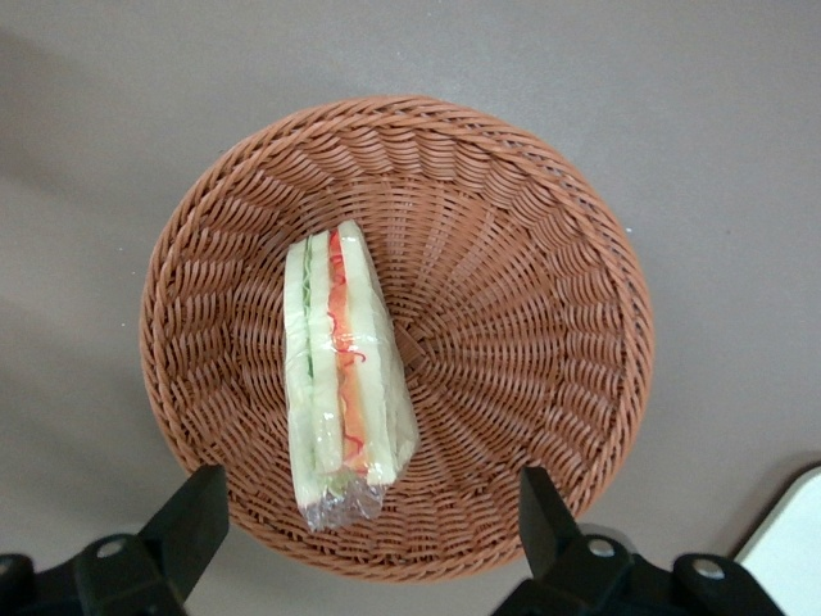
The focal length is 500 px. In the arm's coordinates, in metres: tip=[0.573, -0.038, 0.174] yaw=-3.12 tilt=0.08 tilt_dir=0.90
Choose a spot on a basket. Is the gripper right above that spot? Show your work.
Basket: pixel (508, 270)
Where the gripper would land: (398, 374)
Gap right in the image ≈ 0.063 m
Gap up in the image ≈ 0.046 m
Image right, in the arm's axes = (cos(yaw), sin(yaw)) = (cos(-3.12), sin(-3.12)) = (-1.000, -0.022)
Image up, in the arm's axes = (-sin(yaw), cos(yaw)) = (0.022, -1.000)
Move = gap right × image right + gap up × image up = 0.063 × (-1.000, -0.022) + 0.046 × (0.022, -1.000) = (-0.062, -0.047) m
Goal = tip + move = (0.573, -0.038) + (-0.062, -0.047) = (0.511, -0.085) m
Distance to move = √((-0.062)² + (-0.047)²) = 0.078 m
Lined up (within 0.02 m)? 0.078 ≥ 0.02, so no
